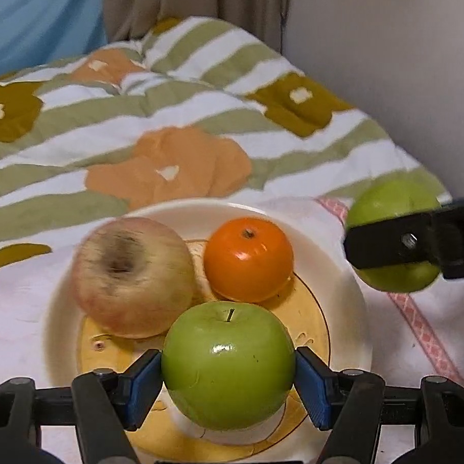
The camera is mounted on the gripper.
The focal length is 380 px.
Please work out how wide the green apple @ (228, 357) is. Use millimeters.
Something like 48 millimeters.
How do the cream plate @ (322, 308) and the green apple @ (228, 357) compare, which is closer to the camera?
I'd say the green apple.
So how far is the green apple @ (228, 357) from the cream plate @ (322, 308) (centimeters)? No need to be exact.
Just about 14 centimeters.
